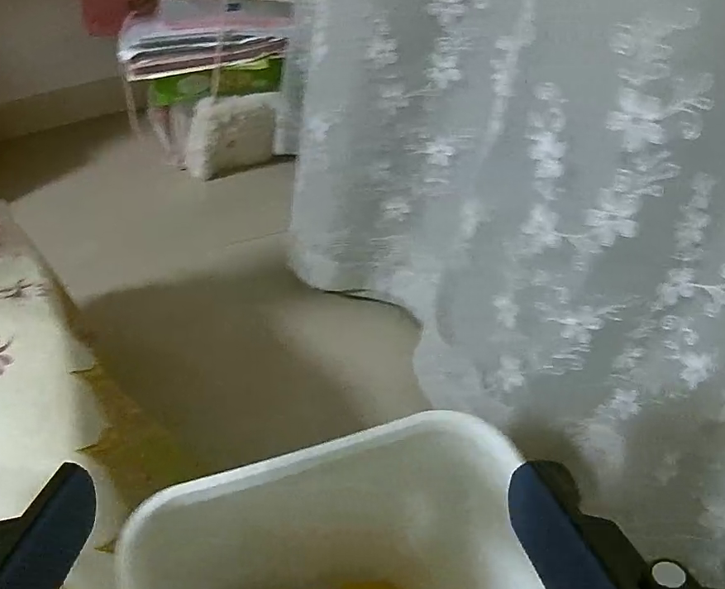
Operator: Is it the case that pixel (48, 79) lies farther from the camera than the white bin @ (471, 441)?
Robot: Yes.
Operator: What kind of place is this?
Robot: A room inside a home
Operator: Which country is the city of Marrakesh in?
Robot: Marrakesh is in Morocco.
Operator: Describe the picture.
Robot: A gripper's two dark fingers are on either side of an open white container, with a pale floor, a floral curtain and a stack of papers beyond.
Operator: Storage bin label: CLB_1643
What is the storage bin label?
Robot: The storage bin label is CLB_1643.
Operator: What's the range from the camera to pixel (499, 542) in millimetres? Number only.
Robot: 292
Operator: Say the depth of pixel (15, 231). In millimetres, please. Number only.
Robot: 397
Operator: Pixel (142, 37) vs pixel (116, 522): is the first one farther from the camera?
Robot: Yes.
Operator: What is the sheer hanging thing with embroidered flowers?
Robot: It is a white lace-like curtain.
